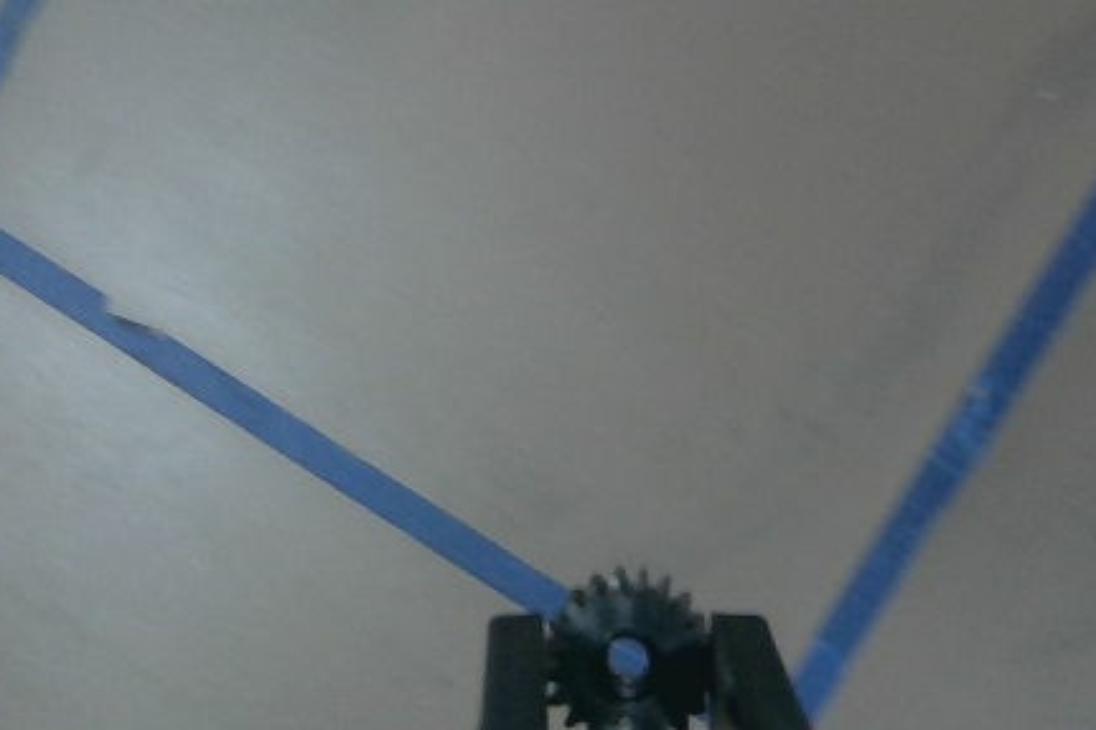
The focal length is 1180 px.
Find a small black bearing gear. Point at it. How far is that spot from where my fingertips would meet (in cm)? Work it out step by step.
Where the fingertips would meet: at (626, 690), depth ≈ 16.0 cm
Small black bearing gear: at (626, 644), depth ≈ 15.0 cm
Ahead = object depth - fingertip depth = 15.0 - 16.0 = -1.0 cm
Right of the fingertips ≈ -0.1 cm
Down from the fingertips ≈ -0.9 cm
Total distance = √(ahead² + right² + down²) = √((-1.0)² + (-0.1)² + (-0.9)²) = 1.3 cm
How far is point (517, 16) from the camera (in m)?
0.276
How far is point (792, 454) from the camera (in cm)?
27.4
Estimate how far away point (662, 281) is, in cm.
27.6
